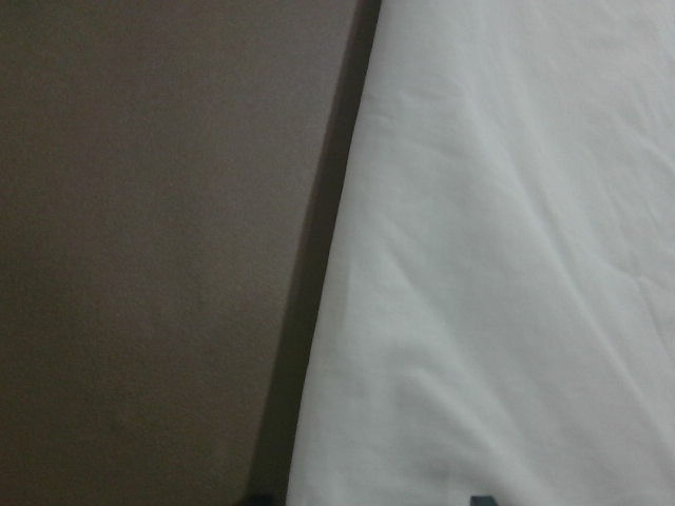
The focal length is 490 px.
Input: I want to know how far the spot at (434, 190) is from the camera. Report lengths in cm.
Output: About 18.3cm
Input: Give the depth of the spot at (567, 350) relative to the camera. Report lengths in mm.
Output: About 210mm
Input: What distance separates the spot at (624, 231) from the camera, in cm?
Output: About 24.9cm
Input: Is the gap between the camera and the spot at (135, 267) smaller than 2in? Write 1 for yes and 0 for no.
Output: 0
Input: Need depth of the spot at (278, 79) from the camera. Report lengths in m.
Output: About 0.164m
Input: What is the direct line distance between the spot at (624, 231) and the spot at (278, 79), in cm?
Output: About 19.2cm
